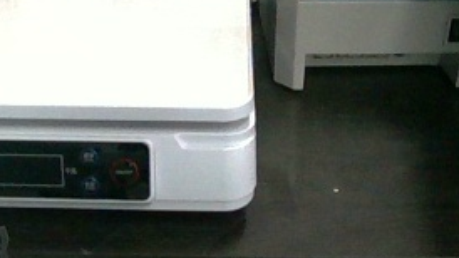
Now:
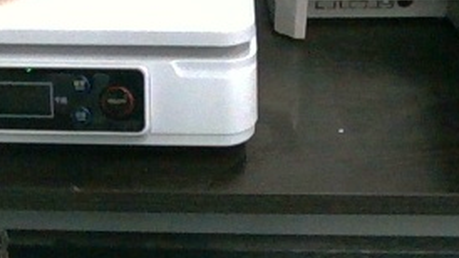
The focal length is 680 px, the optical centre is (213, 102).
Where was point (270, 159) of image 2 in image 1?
[269, 221]
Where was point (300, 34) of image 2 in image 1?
[299, 85]
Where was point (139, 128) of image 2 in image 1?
[145, 196]
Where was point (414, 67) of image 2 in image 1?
[408, 119]
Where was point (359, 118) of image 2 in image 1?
[353, 175]
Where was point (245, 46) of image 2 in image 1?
[244, 120]
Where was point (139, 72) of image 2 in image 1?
[145, 145]
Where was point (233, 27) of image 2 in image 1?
[233, 104]
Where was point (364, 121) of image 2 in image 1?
[358, 178]
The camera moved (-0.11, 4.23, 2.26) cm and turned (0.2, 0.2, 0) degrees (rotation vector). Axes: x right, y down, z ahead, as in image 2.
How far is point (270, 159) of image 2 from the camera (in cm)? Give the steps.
Same point in image 1: (269, 221)
Lens distortion: small
Without the rotation = (269, 221) rotated by (-0.2, -0.2, 0) degrees = (267, 223)
Disparity in y = 223 - 159 = 64 px
Pixels from centre = 223 - 102 = 121 px
Depth = (focal length * move down - pixels from centre * move ahead) / disparity = (680 * 4.23 - 121 * 2.26) / 64 = (2876.4 - 273.46) / 64 = 2602.94 / 64 = 40.7 cm
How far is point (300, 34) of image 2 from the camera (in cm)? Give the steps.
Same point in image 1: (299, 85)
Lens distortion: small
Without the rotation = (299, 85) rotated by (-0.2, -0.2, 0) degrees = (297, 87)
Disparity in y = 87 - 34 = 53 px
Pixels from centre = 87 - 102 = -15 px
Depth = (focal length * move down - pixels from centre * move ahead) / disparity = (680 * 4.23 - (-15) * 2.26) / 53 = (2876.4 - (-33.9)) / 53 = 2910.3 / 53 = 54.9 cm
